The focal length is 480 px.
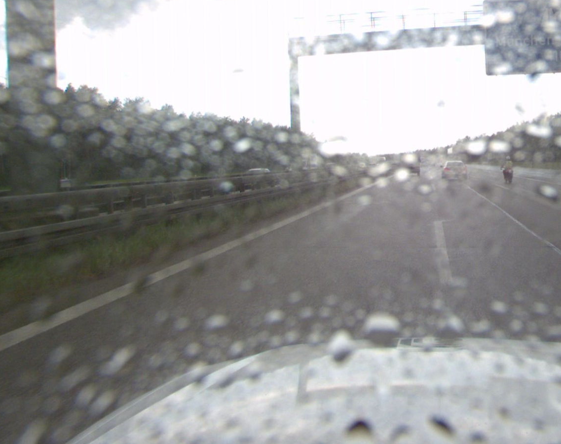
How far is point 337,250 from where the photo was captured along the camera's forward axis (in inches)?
340

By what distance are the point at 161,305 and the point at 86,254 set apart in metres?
2.55

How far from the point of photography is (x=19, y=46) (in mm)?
8983

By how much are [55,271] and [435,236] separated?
6.29m

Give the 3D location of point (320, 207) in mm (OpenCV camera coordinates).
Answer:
(1502, -491, 16817)

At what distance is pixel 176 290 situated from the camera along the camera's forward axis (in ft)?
22.3

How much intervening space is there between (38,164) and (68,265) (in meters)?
2.79

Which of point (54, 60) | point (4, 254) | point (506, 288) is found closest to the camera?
point (506, 288)

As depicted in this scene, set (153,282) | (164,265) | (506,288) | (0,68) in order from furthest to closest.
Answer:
(0,68), (164,265), (153,282), (506,288)

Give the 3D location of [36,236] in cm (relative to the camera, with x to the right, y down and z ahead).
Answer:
(-292, 12, 734)

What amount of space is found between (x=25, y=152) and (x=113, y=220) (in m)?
1.91

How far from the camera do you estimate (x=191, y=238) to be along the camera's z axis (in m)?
10.1

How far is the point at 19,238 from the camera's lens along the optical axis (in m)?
7.12

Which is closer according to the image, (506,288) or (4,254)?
(506,288)

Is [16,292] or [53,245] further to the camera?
[53,245]

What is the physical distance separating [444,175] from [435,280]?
91.9ft

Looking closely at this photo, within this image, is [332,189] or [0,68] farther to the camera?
[332,189]

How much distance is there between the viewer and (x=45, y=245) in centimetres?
747

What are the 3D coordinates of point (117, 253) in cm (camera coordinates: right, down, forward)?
(-225, 40, 823)

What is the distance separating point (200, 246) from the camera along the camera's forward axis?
10.0 metres

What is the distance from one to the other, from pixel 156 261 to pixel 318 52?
54.8 ft

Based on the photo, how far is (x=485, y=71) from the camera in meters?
20.1

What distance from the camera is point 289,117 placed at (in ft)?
77.2
